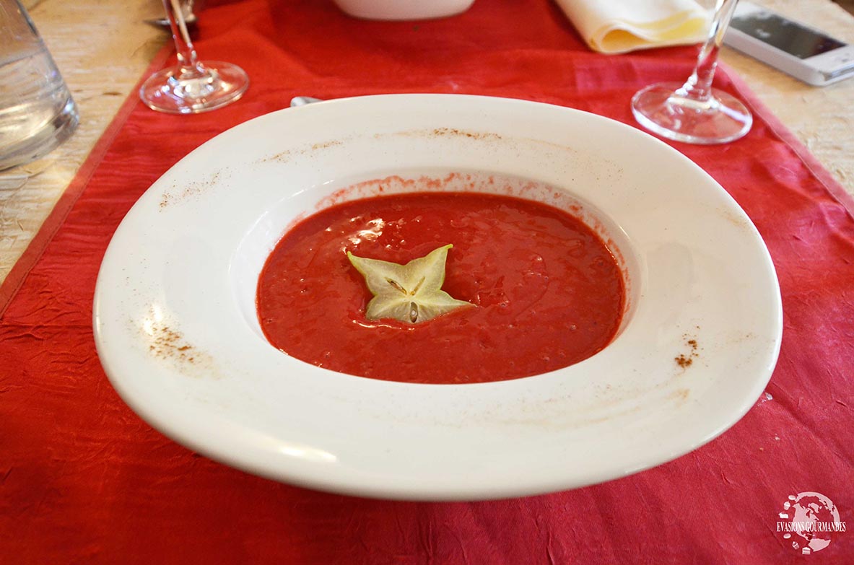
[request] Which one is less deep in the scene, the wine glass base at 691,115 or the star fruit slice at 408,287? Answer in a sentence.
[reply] The nearer to the camera, of the wine glass base at 691,115 and the star fruit slice at 408,287, is the star fruit slice.
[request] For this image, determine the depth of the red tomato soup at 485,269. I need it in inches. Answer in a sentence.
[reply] From where the picture was taken, the red tomato soup at 485,269 is about 15 inches away.
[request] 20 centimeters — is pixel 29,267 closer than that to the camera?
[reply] no
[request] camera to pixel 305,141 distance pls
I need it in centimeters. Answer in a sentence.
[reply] Relative to the camera, pixel 305,141 sits at a depth of 41 centimeters.
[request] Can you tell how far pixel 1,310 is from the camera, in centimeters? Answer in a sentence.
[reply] The estimated depth of pixel 1,310 from the camera is 39 centimeters.
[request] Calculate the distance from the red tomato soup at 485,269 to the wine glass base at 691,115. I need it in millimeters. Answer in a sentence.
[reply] The red tomato soup at 485,269 and the wine glass base at 691,115 are 215 millimeters apart.
